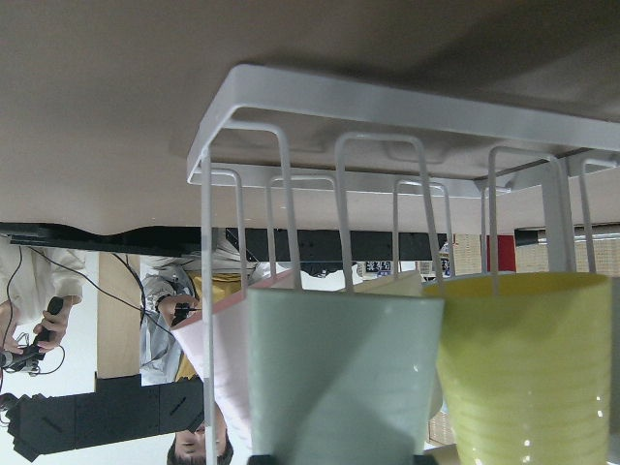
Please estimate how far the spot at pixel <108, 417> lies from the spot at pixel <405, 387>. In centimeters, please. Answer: 110.2cm
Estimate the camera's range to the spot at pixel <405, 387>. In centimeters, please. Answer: 14.3cm
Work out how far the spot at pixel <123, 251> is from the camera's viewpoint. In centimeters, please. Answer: 58.5cm
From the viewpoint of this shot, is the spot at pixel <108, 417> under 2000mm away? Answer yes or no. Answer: yes
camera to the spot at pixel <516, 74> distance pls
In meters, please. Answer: 0.162m
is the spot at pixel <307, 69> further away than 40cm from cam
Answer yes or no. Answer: no
